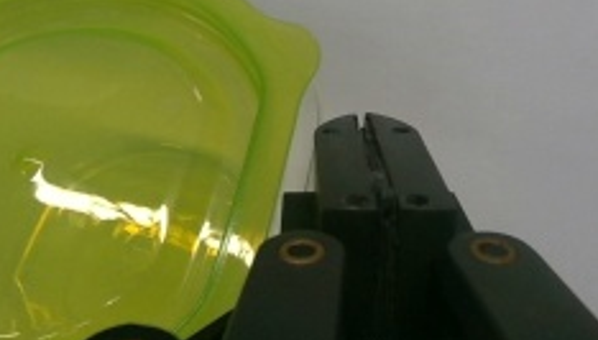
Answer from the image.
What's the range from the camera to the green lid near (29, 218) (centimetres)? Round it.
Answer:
About 16 cm.
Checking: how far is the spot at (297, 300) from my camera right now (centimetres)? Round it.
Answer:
About 6 cm.
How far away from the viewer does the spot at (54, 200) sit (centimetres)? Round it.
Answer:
About 16 cm.
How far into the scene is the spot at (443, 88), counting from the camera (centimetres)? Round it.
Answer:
About 18 cm.
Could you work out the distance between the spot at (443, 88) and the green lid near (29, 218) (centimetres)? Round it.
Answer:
About 13 cm.
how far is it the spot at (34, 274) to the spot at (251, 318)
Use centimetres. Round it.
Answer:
About 11 cm.
